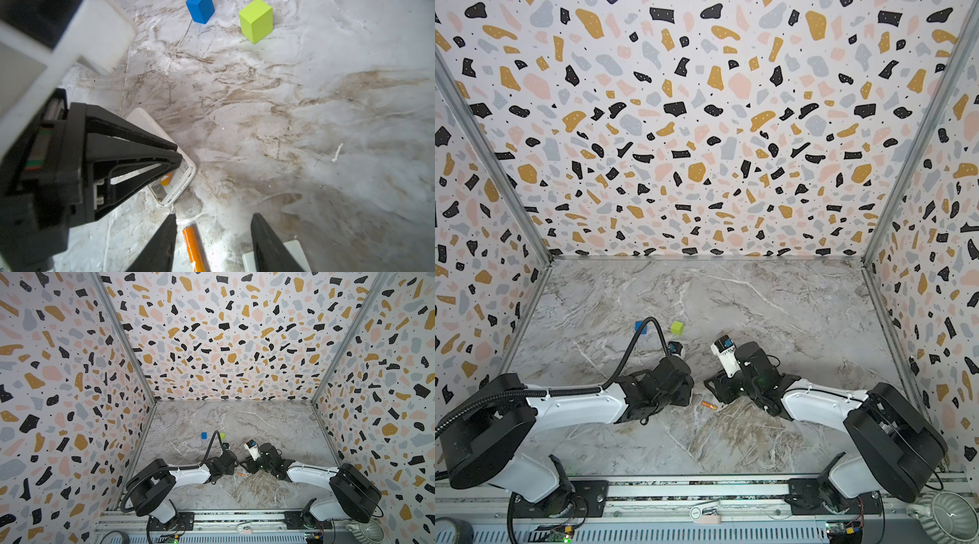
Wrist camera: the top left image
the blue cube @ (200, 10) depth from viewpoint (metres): 0.24
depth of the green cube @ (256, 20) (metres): 0.18
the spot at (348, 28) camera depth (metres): 0.17
